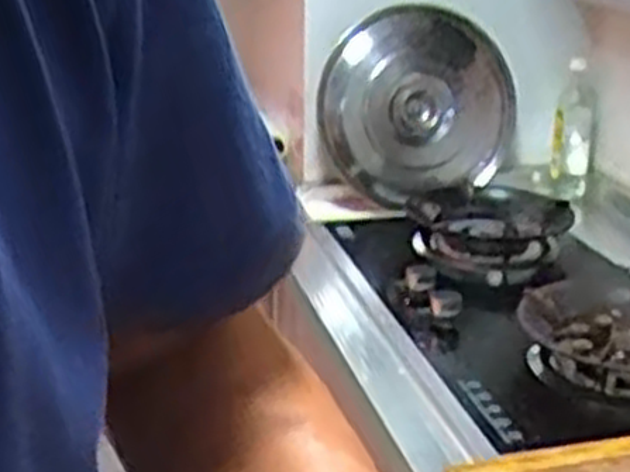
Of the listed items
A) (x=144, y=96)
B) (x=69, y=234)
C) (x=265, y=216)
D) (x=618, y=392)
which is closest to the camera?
(x=69, y=234)

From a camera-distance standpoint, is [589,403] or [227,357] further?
[589,403]

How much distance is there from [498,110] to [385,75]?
0.204 metres

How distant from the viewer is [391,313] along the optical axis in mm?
1301

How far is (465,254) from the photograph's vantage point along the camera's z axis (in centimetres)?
146.9

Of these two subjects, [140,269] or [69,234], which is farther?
[140,269]

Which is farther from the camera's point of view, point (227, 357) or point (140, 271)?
point (227, 357)

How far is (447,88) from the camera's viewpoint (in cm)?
164.7

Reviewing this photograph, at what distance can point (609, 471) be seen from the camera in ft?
3.055

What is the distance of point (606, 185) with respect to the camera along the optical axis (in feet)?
5.833

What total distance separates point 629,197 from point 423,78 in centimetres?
39.7

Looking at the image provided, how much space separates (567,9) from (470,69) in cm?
17.8

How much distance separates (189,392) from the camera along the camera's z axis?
42.7cm

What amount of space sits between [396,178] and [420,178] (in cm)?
3.8

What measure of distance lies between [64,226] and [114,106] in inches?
3.42

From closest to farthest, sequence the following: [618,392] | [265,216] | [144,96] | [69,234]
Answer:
[69,234], [144,96], [265,216], [618,392]

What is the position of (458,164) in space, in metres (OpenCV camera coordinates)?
(0.226, -0.113, 1.659)

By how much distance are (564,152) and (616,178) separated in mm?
97

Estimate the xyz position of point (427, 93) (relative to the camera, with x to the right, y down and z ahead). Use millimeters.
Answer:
(175, -221, 1637)

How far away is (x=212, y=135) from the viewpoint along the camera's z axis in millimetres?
366

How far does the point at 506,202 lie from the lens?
1594mm

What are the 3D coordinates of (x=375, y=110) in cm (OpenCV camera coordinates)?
(9.5, -19.7, 165.9)

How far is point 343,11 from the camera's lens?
5.538 feet
